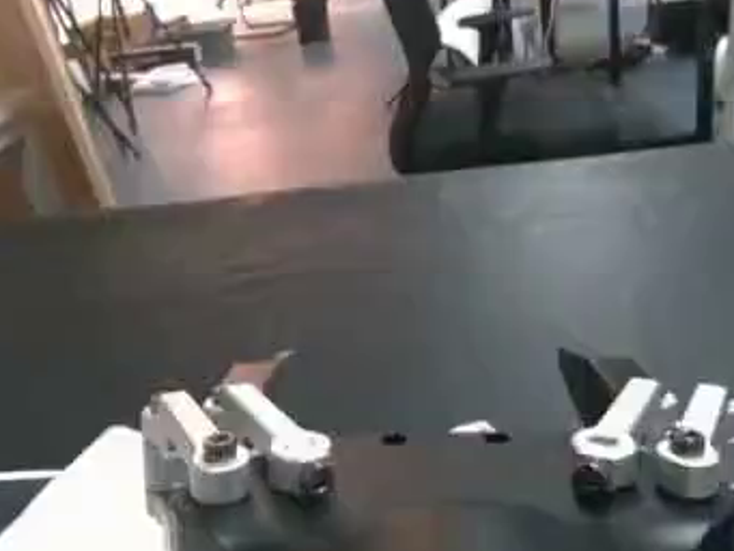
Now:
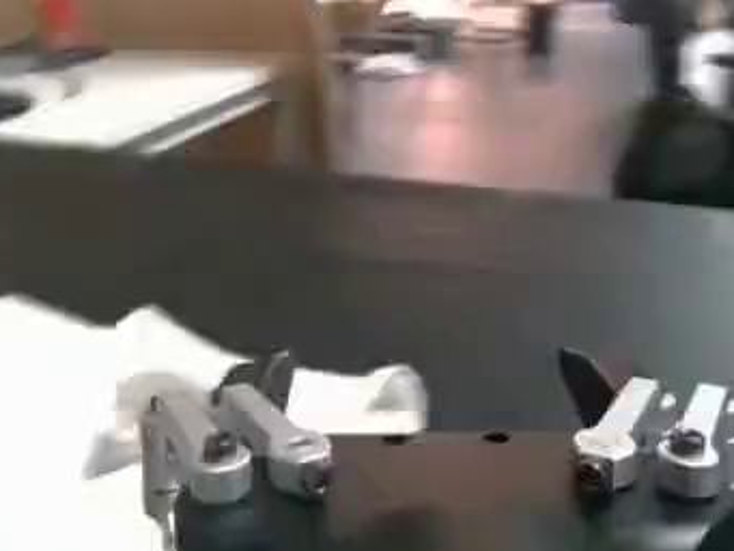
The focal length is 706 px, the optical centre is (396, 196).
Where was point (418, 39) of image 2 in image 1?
[192, 46]
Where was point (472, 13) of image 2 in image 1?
[244, 11]
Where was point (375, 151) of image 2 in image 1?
[165, 173]
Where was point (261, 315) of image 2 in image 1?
out of view
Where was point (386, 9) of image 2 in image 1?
[158, 19]
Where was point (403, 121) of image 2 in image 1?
[191, 135]
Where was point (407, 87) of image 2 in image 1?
[189, 98]
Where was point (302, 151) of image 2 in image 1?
[61, 191]
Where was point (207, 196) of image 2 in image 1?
out of view
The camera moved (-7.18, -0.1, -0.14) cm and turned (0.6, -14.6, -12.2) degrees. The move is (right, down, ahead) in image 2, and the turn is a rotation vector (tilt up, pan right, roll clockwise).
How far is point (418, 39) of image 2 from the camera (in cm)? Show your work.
Match in image 1: (192, 46)
Lens distortion: small
Corrected for the turn = (192, 46) rotated by (-0.6, 14.6, 12.2) degrees = (410, 39)
Parallax in x = 410 − 418 = -8 px, too small to triangulate
Estimated depth ≈ 526.5 cm
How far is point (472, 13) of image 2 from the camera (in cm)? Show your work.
Match in image 1: (244, 11)
Lens distortion: small
Corrected for the turn = (244, 11) rotated by (-0.6, 14.6, 12.2) degrees = (466, 13)
Parallax in x = 466 − 472 = -6 px, too small to triangulate
Estimated depth ≈ 579.0 cm
